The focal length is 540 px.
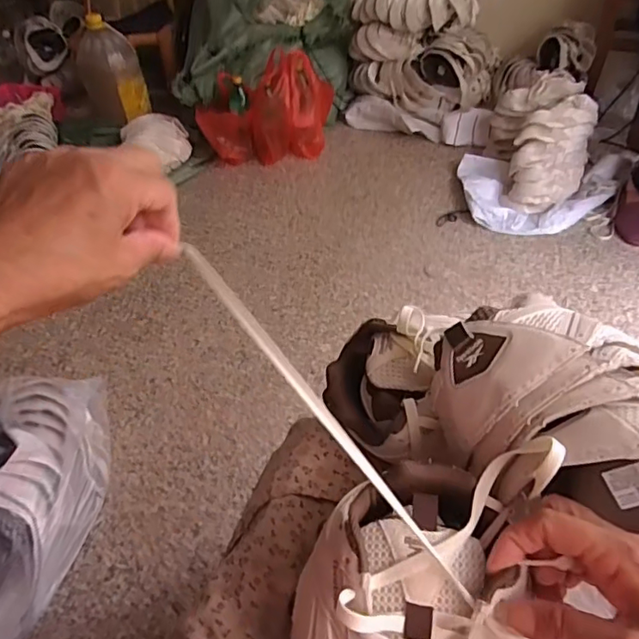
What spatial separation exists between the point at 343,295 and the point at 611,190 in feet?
2.675

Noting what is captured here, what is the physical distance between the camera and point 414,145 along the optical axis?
5.805 ft

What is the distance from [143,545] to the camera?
2.840 feet

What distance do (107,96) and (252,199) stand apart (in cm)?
68.1

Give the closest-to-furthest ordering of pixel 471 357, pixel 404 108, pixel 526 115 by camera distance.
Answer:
pixel 471 357
pixel 526 115
pixel 404 108

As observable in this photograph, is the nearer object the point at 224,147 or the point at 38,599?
the point at 38,599

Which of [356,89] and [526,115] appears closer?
[526,115]

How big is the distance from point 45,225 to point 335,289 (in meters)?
1.038

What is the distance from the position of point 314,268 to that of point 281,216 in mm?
254

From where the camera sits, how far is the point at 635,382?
334 mm

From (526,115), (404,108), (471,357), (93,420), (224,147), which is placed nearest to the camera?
(471,357)

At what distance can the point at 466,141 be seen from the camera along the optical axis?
172.7 centimetres

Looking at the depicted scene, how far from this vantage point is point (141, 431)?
3.344 ft

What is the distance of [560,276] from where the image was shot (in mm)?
1271

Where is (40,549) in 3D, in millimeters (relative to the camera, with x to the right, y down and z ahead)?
(-385, 317, 751)

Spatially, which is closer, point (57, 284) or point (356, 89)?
point (57, 284)

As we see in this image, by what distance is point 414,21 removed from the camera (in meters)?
1.727

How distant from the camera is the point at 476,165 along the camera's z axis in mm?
1579

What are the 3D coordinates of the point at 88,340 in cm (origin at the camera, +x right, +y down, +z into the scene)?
(-50.4, 4.6, 118.9)

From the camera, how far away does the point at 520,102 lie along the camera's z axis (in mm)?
1569

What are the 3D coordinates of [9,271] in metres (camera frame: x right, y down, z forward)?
(-0.139, -0.021, 0.243)

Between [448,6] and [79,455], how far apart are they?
5.437ft

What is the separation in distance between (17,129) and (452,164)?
1345 millimetres
